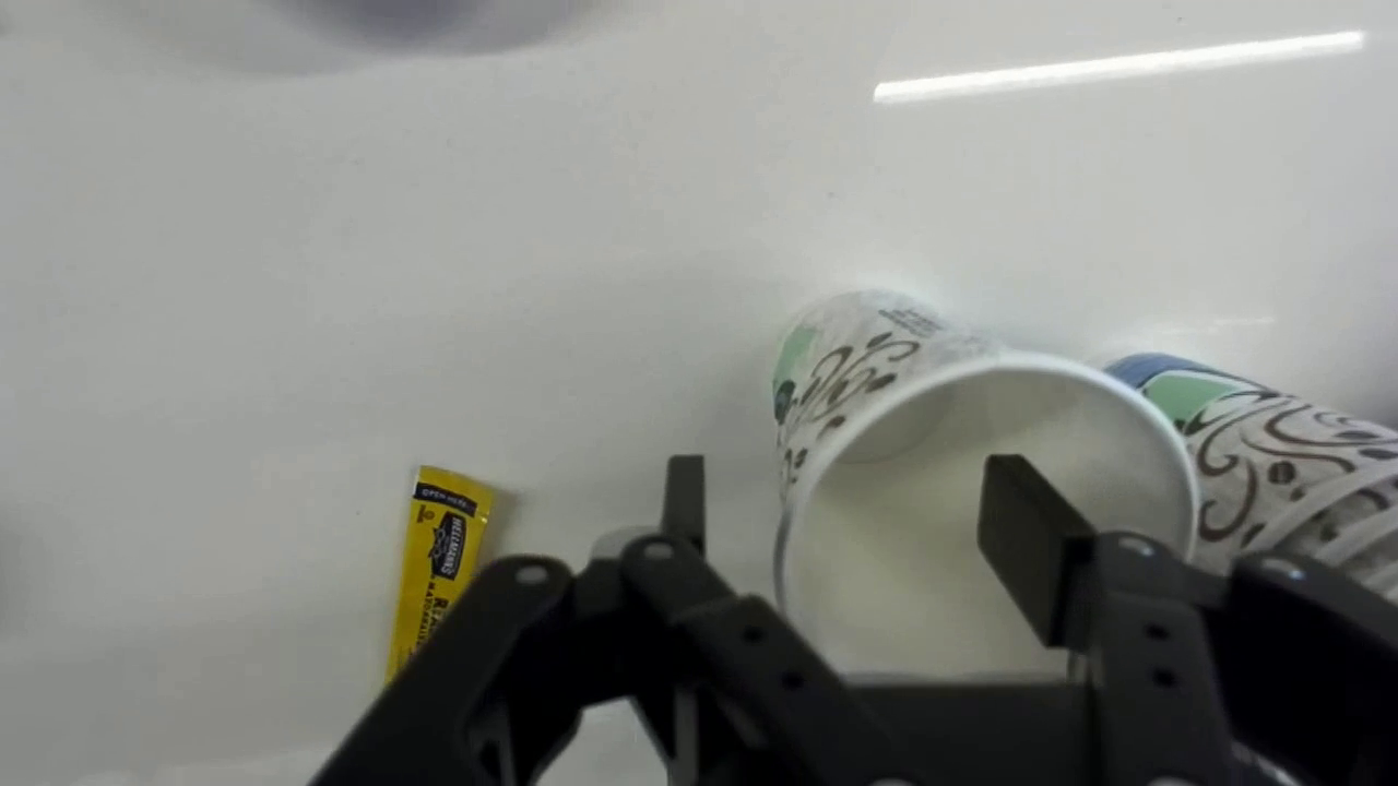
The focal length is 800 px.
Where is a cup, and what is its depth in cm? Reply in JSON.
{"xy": [910, 396], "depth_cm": 15.0}
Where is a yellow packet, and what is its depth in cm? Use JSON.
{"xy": [449, 511], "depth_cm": 27.4}
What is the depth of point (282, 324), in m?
0.251
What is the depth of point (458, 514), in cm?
27.4
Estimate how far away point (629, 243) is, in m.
0.246
